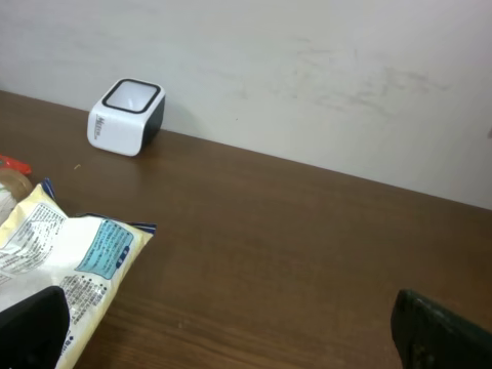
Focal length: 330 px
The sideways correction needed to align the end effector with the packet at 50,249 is 15.5 centimetres to the left.
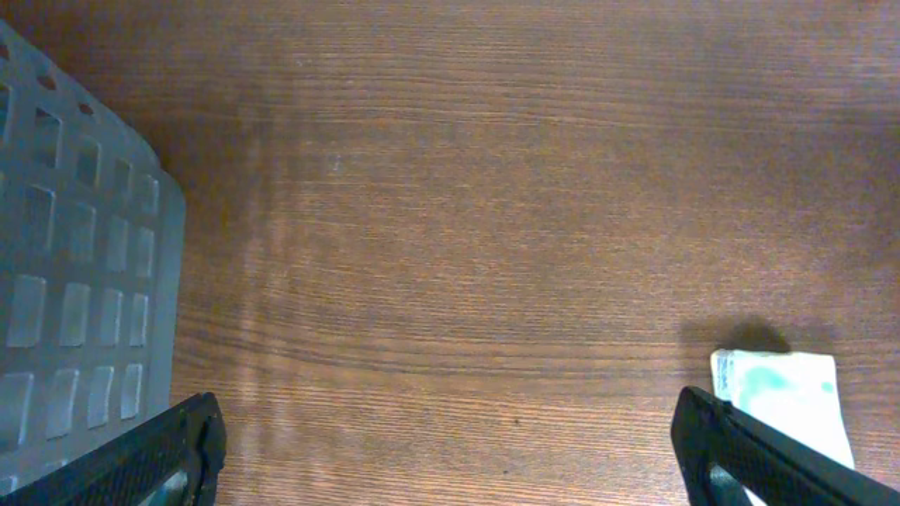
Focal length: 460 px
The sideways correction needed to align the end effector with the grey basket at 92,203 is 17.1 centimetres to the left.
